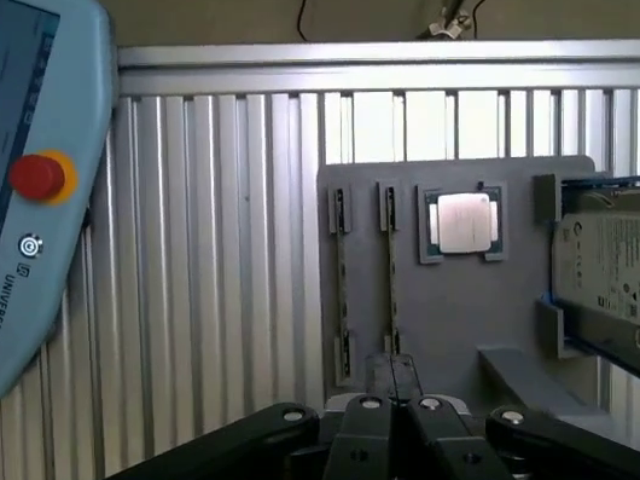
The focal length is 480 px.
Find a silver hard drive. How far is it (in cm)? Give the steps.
Location: (628, 278)
Edge pixels: (627, 186), (637, 373)
Size in the image = sqrt((637 - 627)**2 + (373 - 186)**2) = 187 px
Actual size ~ 10.2 cm
Depth = focal length * actual size / size in the image = 480 * 10.2 / 187 = 26.2 cm
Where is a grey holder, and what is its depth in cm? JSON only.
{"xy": [519, 296], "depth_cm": 35.8}
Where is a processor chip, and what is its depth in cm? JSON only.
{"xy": [463, 225], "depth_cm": 34.2}
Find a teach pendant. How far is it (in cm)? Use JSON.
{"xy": [24, 175], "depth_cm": 29.8}
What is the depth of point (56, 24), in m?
0.312
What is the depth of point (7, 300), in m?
0.327
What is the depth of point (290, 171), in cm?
36.5
